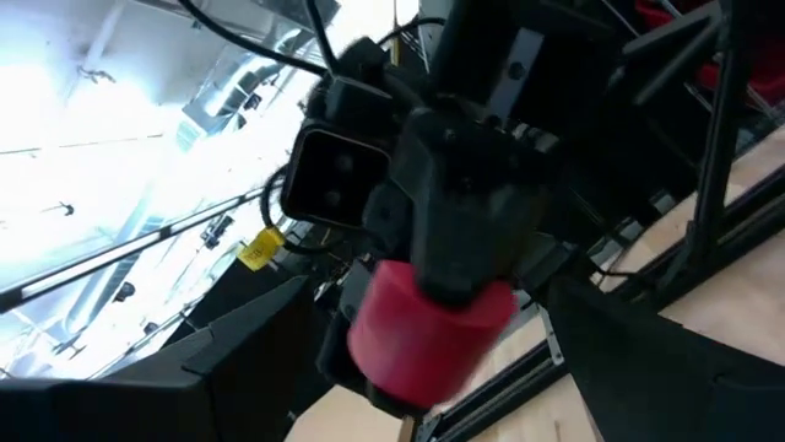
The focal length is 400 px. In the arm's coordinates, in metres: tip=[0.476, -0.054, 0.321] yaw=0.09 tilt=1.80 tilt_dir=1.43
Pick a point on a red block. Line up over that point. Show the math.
Red block: at (428, 325)
Spot straight below the gripper: (432, 293)
Error right in the image ≈ -0.006 m
Error up in the image ≈ -0.001 m
Image right, in the arm's axes = (cos(yaw), sin(yaw)) = (cos(0.09), sin(0.09)) = (0.996, 0.090)
Image up, in the arm's axes = (-sin(yaw), cos(yaw)) = (-0.090, 0.996)
Move = error right · image right + error up · image up = -0.006 · (0.996, 0.090) + (-0.001) · (-0.090, 0.996) = (-0.006, -0.002) m
New position = tip + move = (0.476, -0.054) + (-0.006, -0.002) = (0.470, -0.056) m
Length of the move = √((-0.006)² + (-0.002)²) = 0.006 m
Lined up before moving (within 0.02 m)? 0.006 < 0.02, so yes
